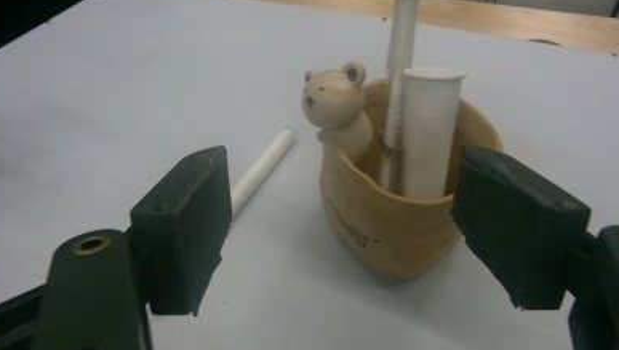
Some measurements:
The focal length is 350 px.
### Camera-wise, the white marker located at (429, 130) or point (104, 181), which is closer?
the white marker located at (429, 130)

### So how far away from us is point (231, 2) in this picture?
around 0.421 m

### Who is nearer to the camera, point (245, 27) or the tan pen holder located at (395, 211)?
the tan pen holder located at (395, 211)

